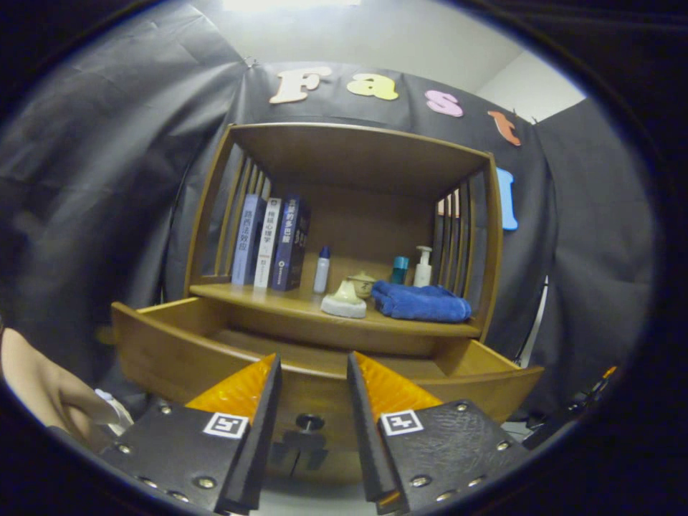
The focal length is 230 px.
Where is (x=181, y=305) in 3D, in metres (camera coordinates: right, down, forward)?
(-0.263, 0.088, 0.310)

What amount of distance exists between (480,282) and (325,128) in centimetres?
76.0

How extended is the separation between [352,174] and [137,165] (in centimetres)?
64.5

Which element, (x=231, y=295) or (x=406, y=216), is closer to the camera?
(x=231, y=295)

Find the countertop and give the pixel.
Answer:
(282, 300)

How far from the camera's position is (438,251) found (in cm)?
65.6

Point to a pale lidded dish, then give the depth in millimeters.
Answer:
(364, 286), 591 millimeters

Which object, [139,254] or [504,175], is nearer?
[139,254]

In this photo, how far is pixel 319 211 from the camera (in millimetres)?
725

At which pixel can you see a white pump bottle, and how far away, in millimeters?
(423, 266), 624 millimeters

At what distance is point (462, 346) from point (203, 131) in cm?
110.7

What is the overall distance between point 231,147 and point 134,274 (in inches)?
21.23

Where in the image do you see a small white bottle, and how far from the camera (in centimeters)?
[321, 269], 61.5 centimeters

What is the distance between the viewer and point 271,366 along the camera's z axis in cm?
11.4

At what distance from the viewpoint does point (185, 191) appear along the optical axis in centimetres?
67.0

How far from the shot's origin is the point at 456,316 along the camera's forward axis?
38.9cm

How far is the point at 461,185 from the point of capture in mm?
513

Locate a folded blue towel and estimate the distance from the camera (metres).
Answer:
(420, 302), 0.394 metres

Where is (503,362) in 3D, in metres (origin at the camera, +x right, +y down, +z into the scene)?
(0.233, 0.162, 0.242)

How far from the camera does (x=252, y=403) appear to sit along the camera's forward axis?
0.244 ft

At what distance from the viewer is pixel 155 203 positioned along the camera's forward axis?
55.8 centimetres

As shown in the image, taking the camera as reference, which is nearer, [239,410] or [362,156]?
[239,410]
